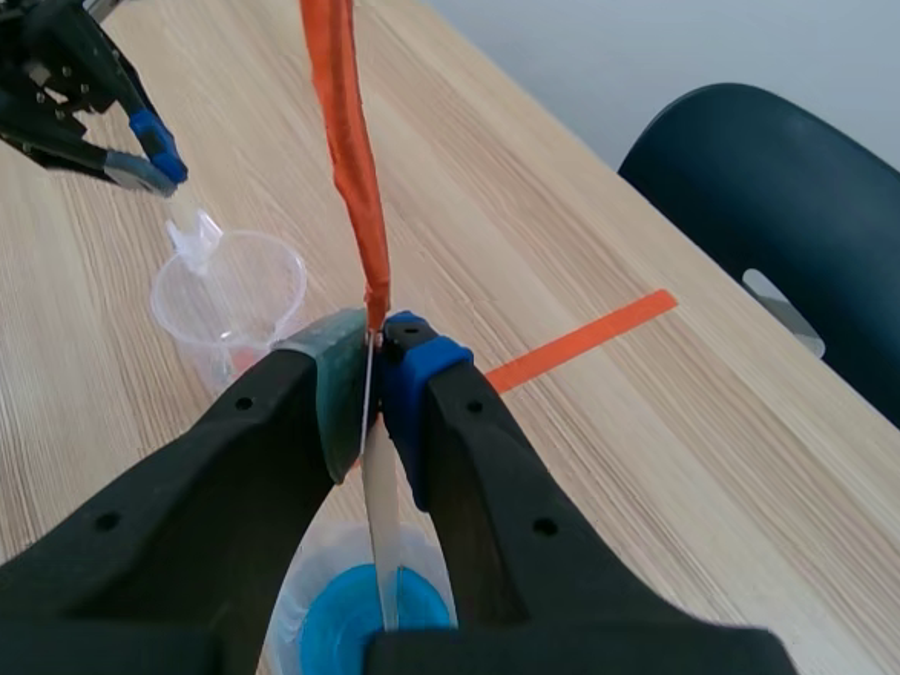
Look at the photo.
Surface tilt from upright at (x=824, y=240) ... 23°
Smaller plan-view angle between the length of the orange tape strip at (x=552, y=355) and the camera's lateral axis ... 31°
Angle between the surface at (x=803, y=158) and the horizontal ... 46°
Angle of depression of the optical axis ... 55°
